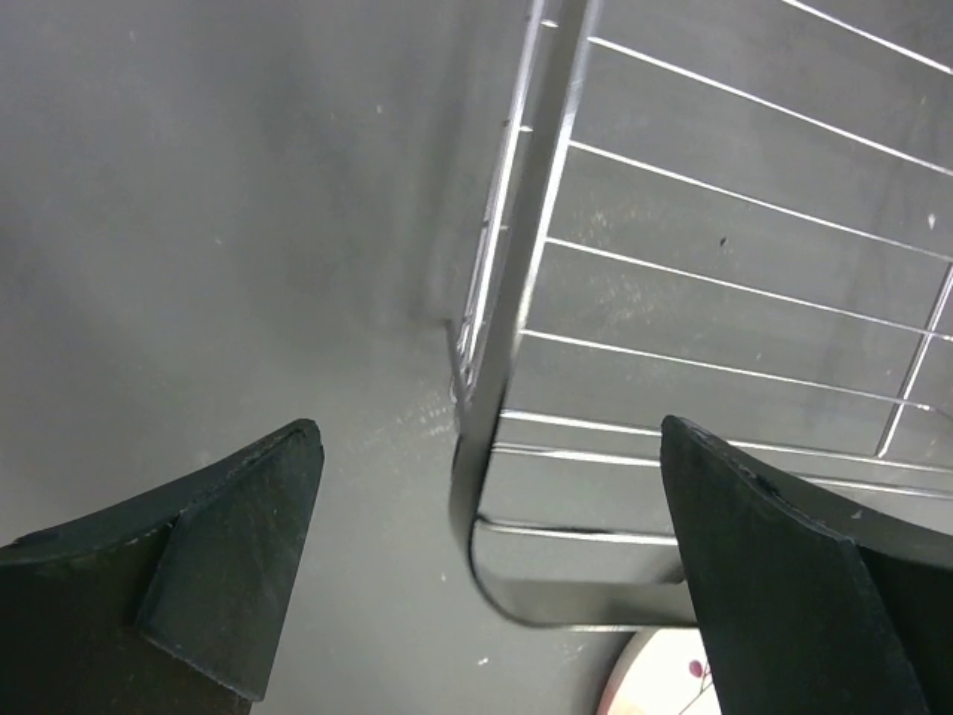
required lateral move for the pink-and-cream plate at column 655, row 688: right
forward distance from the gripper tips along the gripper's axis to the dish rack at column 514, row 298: 7.1 cm
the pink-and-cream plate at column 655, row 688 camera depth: 27.7 cm
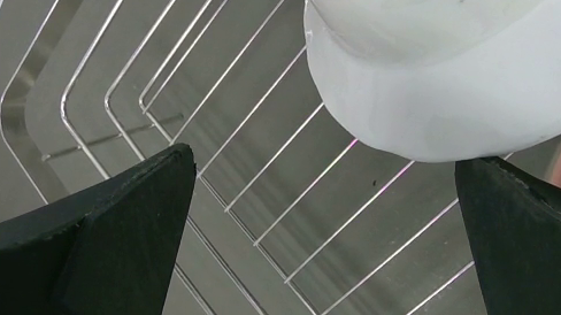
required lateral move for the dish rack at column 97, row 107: left
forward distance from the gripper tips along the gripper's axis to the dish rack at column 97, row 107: 14.5 cm
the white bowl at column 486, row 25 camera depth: 11.1 cm
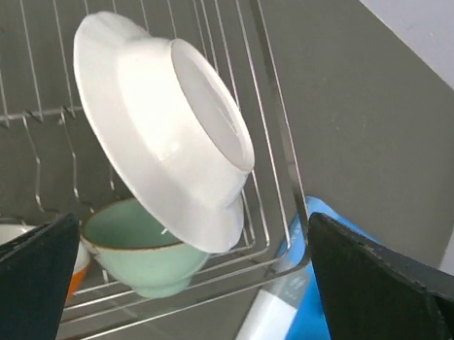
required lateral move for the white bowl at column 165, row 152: left
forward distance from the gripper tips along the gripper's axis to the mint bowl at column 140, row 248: 4.8 cm
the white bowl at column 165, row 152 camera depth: 23.7 cm
